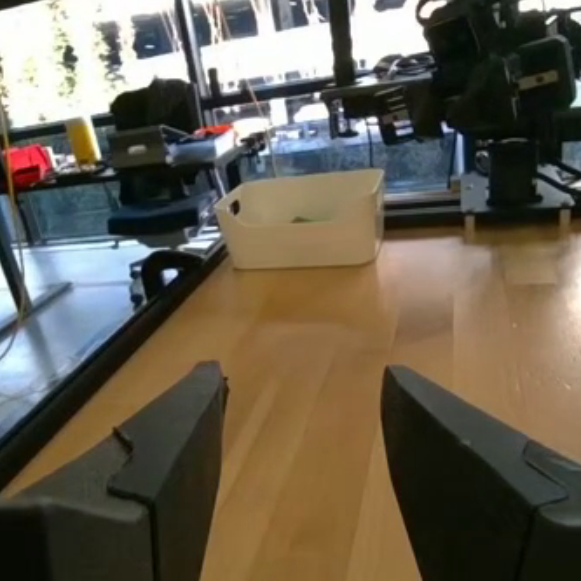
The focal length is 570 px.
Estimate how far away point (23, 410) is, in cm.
44.5
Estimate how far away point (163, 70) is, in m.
3.525
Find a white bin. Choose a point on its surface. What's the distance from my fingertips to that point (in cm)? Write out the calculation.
Where the fingertips would meet: pixel (305, 391), depth ≈ 11.0 cm
White bin: pixel (292, 232), depth ≈ 67.0 cm
Ahead = object depth − fingertip depth = 67.0 − 11.0 = 56.0 cm
Right of the fingertips ≈ 3.6 cm
Down from the fingertips ≈ -8.9 cm
Total distance = √(ahead² + right² + down²) = √(56.0² + 3.6² + (-8.9)²) = 56.8 cm
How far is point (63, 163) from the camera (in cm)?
254.4
